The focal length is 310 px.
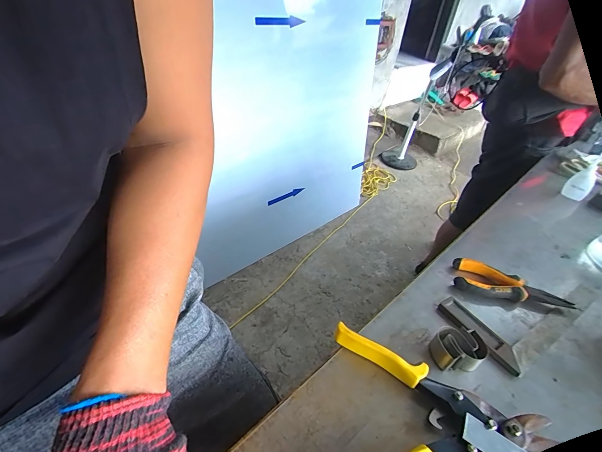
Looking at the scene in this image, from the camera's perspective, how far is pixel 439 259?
501 mm

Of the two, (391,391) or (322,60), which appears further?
(322,60)

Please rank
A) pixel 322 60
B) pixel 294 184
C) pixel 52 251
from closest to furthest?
1. pixel 52 251
2. pixel 322 60
3. pixel 294 184

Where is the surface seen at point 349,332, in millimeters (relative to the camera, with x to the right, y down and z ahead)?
(55, 120, 353)

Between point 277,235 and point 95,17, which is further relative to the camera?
point 277,235

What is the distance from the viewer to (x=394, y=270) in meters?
1.52

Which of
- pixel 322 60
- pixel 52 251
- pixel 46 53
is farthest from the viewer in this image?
pixel 322 60

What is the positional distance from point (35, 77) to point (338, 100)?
5.347 feet

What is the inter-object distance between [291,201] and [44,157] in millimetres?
1892

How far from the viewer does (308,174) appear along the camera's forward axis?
2039 mm

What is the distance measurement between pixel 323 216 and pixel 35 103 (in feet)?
6.16

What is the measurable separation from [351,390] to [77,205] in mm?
308

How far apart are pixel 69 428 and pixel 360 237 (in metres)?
1.62

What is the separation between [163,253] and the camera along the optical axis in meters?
0.26

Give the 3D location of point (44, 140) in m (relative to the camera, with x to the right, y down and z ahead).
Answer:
(-0.147, -0.049, 0.180)

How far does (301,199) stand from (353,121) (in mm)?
627

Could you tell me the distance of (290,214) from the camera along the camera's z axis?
2.07 metres

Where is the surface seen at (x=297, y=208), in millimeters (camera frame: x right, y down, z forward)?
(-25, -113, 2063)

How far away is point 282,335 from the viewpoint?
119.0 centimetres

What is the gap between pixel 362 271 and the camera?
1520 mm

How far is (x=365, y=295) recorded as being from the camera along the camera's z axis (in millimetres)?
1402

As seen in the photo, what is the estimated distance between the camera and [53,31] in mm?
153

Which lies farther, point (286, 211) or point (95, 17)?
point (286, 211)
